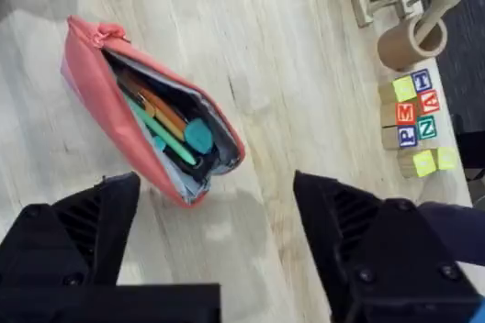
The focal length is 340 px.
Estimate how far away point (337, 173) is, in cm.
45.7
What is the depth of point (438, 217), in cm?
44.5
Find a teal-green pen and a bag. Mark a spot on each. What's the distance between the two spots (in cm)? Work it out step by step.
Teal-green pen: at (186, 154), depth ≈ 37.7 cm
Bag: at (163, 122), depth ≈ 38.0 cm
Gap in the image plane ≈ 4.5 cm
Depth gap = 38.0 − 37.7 = 0.3 cm
Straight-line distance = √(gap in the image plane² + depth gap²) = √(4.5² + 0.3²) = 4.5 cm
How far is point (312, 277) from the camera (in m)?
0.447
